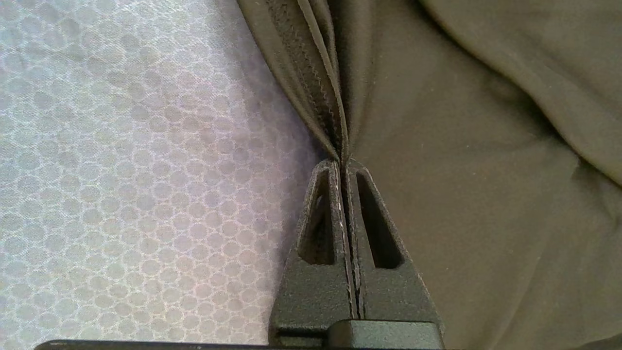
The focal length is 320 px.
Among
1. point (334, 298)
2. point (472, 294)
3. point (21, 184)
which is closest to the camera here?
point (334, 298)

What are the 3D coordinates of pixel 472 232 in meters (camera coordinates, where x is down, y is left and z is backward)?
(0.028, -0.084, -0.164)

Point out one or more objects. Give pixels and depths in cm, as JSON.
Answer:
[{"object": "sheet", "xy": [121, 170], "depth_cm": 12.5}, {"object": "shirt", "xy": [335, 121], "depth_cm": 12.6}]

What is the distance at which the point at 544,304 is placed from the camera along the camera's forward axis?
183 millimetres

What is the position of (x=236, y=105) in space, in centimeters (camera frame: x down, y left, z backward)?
(-3.1, 3.1, -13.3)

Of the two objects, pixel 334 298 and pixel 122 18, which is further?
pixel 122 18

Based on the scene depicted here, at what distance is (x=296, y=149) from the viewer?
14.1 cm

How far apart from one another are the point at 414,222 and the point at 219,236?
92mm

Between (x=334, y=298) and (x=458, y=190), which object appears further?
(x=458, y=190)

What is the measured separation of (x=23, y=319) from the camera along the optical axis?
0.124 metres

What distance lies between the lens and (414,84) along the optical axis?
15.1cm

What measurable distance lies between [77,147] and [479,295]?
0.200 m

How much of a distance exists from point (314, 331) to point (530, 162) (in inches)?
6.37

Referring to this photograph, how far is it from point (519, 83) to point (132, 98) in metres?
0.183

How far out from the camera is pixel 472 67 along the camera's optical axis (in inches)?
6.29

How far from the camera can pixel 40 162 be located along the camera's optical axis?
119 millimetres

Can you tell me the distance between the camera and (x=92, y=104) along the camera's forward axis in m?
0.121

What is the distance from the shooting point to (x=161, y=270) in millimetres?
132
